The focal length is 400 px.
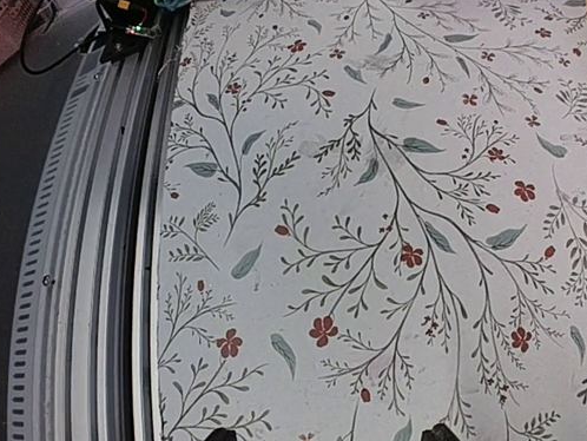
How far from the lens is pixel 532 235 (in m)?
0.23

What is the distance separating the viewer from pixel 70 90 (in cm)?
46.9

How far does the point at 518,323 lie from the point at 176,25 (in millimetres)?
524

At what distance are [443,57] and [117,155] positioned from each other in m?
0.33

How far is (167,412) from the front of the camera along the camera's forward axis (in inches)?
9.52

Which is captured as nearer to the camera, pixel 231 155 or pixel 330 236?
pixel 330 236

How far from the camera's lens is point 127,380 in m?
0.27

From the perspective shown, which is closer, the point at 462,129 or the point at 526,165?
the point at 526,165

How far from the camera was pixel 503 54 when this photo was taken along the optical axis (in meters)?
0.31

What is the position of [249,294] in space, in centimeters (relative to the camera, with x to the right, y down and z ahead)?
(-3.0, 4.9, 26.7)

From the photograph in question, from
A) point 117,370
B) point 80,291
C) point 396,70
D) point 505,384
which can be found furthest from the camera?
point 396,70

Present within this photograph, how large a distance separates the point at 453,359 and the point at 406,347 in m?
0.03

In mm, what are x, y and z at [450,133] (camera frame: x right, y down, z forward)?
(118, -67, 285)

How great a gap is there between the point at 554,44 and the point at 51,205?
0.53 metres

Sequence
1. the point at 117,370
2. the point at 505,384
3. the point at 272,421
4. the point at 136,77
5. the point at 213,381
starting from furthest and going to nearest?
the point at 136,77, the point at 117,370, the point at 213,381, the point at 272,421, the point at 505,384

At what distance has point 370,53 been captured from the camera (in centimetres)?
34.7

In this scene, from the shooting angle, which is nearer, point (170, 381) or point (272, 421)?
point (272, 421)

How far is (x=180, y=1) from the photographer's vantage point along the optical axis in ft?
1.60

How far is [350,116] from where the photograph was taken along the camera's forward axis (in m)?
0.32

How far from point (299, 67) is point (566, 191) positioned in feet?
0.83

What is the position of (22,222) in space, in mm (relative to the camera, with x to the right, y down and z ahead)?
(-295, -2, 371)

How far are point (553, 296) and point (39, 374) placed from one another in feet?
1.30

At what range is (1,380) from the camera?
28.8 cm
